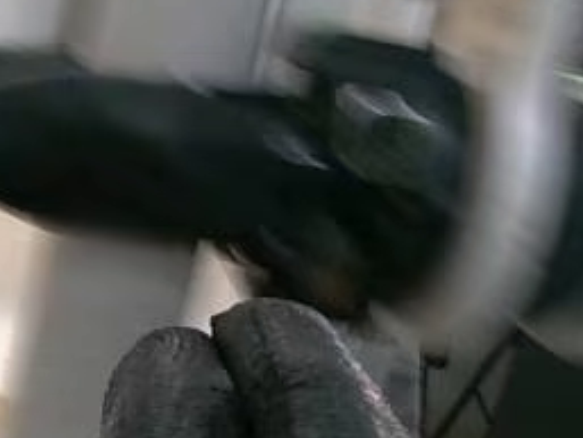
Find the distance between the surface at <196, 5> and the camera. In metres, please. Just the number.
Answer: 0.20
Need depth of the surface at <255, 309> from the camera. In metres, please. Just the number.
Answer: 0.09
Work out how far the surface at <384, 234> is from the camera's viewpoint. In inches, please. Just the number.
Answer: 7
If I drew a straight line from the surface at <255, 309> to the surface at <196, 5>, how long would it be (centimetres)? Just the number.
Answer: 13
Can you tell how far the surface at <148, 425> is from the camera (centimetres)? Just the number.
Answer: 7
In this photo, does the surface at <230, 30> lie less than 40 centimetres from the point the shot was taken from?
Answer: Yes
